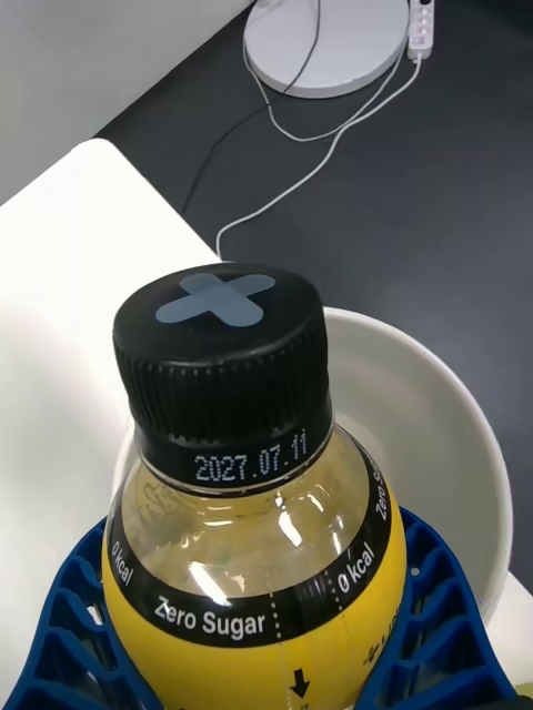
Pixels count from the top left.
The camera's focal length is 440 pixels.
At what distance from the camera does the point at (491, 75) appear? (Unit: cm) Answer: Maybe 139.0 cm.
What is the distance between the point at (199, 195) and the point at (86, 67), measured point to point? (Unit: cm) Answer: ~53.4 cm
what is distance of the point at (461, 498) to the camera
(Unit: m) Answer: Roughly 0.244 m from the viewpoint.
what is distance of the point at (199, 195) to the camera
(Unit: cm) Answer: Its depth is about 144.2 cm.
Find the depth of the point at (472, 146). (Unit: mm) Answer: Around 1329 mm.
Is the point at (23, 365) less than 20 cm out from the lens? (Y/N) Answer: N.
